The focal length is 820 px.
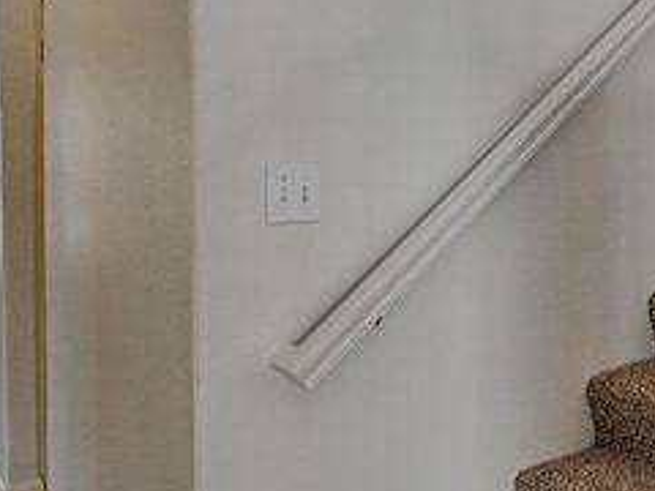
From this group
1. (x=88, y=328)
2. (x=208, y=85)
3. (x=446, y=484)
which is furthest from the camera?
(x=88, y=328)

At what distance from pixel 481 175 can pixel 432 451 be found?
22.8 inches

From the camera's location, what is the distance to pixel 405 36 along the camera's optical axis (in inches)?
64.5

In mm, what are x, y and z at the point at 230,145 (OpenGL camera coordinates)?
(-166, 183, -1496)

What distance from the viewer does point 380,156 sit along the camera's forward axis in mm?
1633

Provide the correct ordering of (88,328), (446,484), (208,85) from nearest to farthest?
(208,85)
(446,484)
(88,328)

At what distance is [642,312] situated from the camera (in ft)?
6.71

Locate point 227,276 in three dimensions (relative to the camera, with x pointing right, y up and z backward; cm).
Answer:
(-17, -5, -152)

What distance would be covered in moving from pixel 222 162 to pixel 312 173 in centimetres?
17

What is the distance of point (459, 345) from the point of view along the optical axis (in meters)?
1.76

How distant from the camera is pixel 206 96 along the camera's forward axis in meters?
1.47

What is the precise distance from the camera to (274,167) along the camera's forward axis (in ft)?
5.03

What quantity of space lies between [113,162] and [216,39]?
59cm

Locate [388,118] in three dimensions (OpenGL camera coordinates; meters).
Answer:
(0.13, 0.26, -1.64)

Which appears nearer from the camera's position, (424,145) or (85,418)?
(424,145)

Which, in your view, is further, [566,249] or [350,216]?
[566,249]

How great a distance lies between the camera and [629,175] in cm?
199

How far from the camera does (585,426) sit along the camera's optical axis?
1.97 meters

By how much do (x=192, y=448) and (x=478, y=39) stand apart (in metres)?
0.99

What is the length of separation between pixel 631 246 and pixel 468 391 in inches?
23.8

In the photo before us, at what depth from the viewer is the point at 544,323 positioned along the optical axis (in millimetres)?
1880

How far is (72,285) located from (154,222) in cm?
76

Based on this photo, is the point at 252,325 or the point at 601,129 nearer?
the point at 252,325
